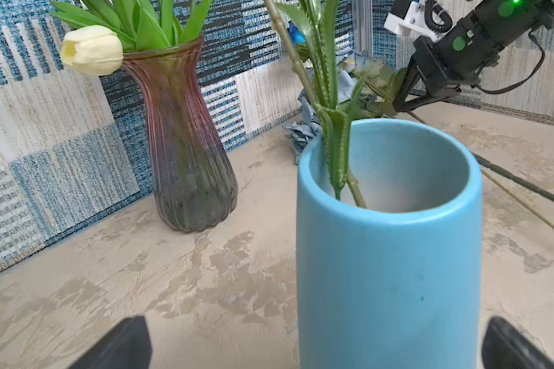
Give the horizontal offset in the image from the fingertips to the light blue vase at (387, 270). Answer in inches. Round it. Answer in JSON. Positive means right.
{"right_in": 1}
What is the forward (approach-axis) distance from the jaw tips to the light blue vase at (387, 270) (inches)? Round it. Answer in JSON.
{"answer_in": 1}
